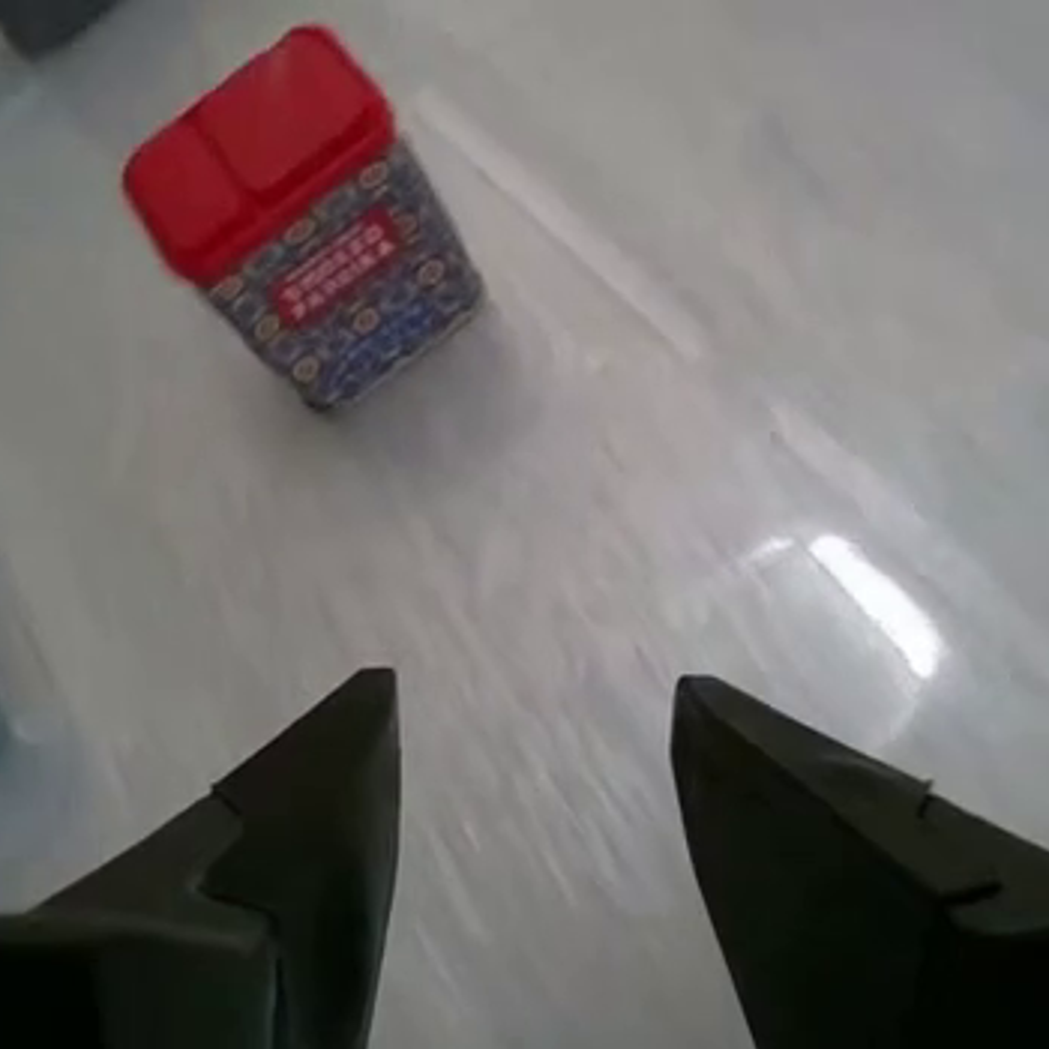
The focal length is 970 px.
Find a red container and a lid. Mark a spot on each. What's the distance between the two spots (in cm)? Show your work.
Red container: pixel (286, 199), depth: about 22.7 cm
Lid: pixel (292, 124), depth: about 22.7 cm
Offset in the image plane: about 1.8 cm
Depth offset = 22.7 - 22.7 = 0.0 cm
Total distance = sqrt(offset in the image plane^2 + depth offset^2) = sqrt(1.8^2 + 0.0^2) = 1.8 cm
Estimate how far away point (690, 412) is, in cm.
26.5
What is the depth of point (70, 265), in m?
0.372
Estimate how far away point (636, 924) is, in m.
0.224
